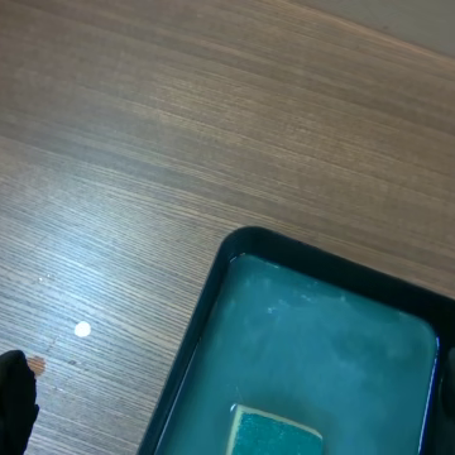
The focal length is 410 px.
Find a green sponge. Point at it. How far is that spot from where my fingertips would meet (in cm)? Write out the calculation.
Where the fingertips would meet: at (234, 373), depth ≈ 9.5 cm
Green sponge: at (267, 435), depth ≈ 25.0 cm
Ahead = object depth − fingertip depth = 25.0 − 9.5 = 15.5 cm
Right of the fingertips ≈ 1.9 cm
Down from the fingertips ≈ 9.3 cm
Distance = √(ahead² + right² + down²) = √(15.5² + 1.9² + 9.3²) = 18.2 cm
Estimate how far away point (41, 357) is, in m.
0.285
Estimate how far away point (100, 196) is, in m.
0.334
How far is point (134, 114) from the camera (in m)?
0.367
